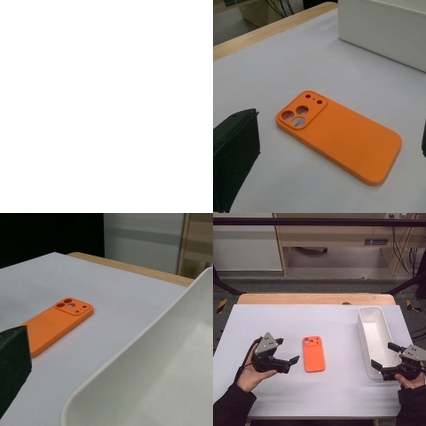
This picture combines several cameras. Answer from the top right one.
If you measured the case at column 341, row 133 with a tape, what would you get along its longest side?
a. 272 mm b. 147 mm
b
